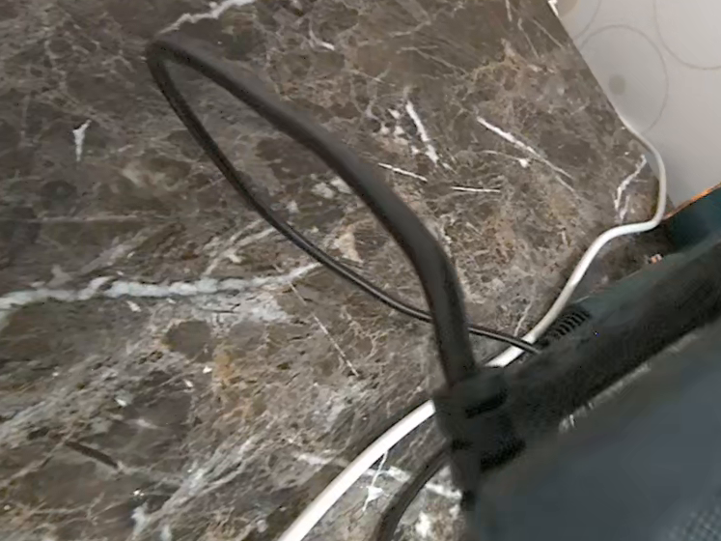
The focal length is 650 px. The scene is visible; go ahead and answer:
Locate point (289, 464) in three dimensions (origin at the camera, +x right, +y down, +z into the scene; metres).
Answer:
(-0.024, 0.070, 0.269)

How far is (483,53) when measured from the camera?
456 mm

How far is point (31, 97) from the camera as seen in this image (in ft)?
0.94

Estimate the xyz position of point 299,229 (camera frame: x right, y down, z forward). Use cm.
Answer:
(-2.4, -1.8, 31.9)

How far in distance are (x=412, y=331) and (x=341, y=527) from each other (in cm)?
9.3

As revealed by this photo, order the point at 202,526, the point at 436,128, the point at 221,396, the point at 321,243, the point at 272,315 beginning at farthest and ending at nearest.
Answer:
the point at 436,128 → the point at 321,243 → the point at 272,315 → the point at 221,396 → the point at 202,526

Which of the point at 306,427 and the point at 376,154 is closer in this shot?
the point at 306,427

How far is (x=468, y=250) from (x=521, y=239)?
1.86 inches

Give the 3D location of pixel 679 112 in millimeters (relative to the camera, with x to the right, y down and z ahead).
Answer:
(296, -140, 554)

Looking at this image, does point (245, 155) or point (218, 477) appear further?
point (245, 155)

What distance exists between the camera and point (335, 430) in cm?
28.4

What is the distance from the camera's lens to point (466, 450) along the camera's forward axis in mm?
84

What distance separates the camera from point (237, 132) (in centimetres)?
32.6

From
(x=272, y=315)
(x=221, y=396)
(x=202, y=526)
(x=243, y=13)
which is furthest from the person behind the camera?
(x=243, y=13)

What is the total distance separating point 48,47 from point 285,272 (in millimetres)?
120

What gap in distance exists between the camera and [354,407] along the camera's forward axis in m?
0.29

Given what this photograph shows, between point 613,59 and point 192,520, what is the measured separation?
20.70 inches

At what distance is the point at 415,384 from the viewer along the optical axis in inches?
12.27

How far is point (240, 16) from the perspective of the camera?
1.171 feet

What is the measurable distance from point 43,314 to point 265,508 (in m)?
0.10

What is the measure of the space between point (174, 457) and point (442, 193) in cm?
19.3

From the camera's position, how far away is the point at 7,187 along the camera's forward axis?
10.61 inches
